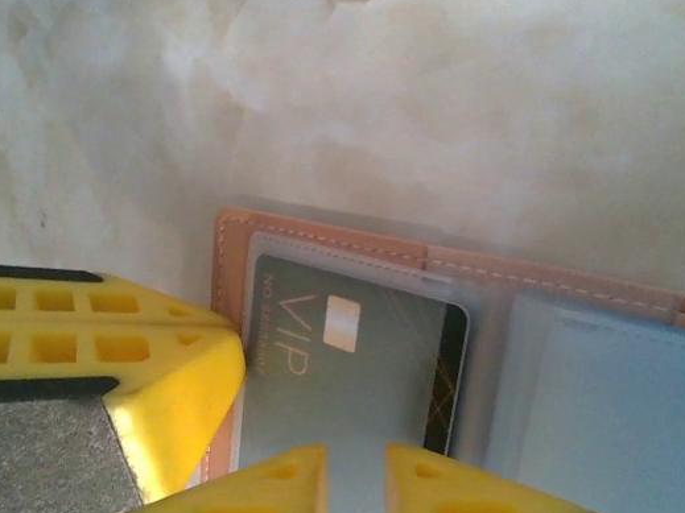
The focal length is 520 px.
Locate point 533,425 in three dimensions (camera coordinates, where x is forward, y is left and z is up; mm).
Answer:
(88, -33, -29)

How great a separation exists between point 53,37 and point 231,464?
0.486 ft

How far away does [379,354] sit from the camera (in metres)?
0.11

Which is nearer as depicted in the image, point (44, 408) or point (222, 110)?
point (44, 408)

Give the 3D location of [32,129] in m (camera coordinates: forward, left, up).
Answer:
(0.187, 0.110, 0.045)

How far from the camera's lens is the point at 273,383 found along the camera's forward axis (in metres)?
0.13

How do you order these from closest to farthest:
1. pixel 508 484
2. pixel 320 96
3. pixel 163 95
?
pixel 508 484 → pixel 320 96 → pixel 163 95

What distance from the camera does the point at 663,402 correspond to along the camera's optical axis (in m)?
0.08

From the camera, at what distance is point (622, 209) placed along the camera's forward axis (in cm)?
8.5

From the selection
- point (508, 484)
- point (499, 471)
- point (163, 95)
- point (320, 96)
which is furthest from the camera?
point (163, 95)

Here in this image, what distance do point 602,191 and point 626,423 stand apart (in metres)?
0.04

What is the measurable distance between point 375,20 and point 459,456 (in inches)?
3.51

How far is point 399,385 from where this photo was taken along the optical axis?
4.20 inches

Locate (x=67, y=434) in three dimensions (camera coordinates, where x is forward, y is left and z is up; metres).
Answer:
(0.087, 0.046, -0.030)

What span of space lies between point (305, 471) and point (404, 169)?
6.1 centimetres

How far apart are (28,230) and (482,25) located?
17.8 cm

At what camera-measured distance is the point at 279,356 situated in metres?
0.13

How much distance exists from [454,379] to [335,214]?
0.146 ft

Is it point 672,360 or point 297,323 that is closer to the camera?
point 672,360

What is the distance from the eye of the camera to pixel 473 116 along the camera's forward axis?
9.8 cm

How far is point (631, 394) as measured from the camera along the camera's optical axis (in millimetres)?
79

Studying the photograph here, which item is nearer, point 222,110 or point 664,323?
point 664,323

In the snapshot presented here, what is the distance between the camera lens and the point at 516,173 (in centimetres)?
9.5
